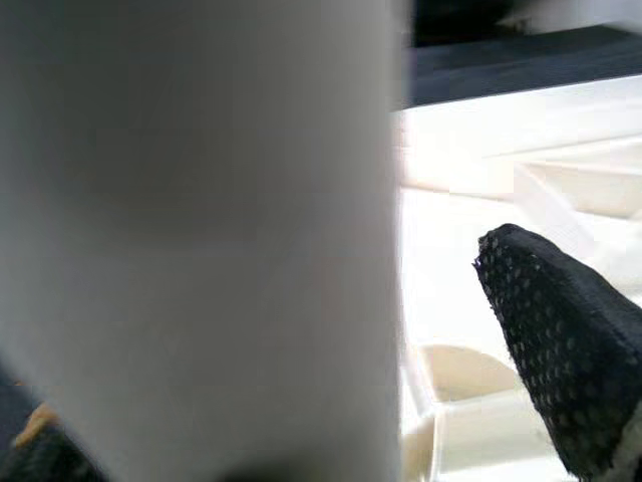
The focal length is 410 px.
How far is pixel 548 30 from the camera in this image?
0.881 metres

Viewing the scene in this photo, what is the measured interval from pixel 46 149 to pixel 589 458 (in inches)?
3.37

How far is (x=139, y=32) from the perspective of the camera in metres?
0.039

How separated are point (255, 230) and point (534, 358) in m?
0.060

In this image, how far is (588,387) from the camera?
0.205 feet

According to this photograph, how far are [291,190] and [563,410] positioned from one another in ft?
0.197

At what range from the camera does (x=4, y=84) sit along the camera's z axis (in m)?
0.038

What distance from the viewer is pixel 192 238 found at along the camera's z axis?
0.139 feet

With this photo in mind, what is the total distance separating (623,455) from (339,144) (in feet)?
0.212

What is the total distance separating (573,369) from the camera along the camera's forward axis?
0.211 ft

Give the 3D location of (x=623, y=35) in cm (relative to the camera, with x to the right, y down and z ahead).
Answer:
(59.6, -40.0, 80.3)

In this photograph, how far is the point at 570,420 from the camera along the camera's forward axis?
66 millimetres

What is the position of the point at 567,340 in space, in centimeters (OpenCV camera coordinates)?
(3.9, 1.6, 6.5)

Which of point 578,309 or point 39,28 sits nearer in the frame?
point 39,28

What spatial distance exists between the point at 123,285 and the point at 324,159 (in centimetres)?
2.5

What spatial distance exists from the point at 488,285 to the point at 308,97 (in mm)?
69

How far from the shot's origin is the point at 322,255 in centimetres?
4.5

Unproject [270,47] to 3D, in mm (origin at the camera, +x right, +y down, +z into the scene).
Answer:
(-5, -19, 41)

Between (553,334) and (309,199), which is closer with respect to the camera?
(309,199)

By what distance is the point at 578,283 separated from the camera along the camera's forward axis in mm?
68

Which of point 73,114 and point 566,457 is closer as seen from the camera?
point 73,114
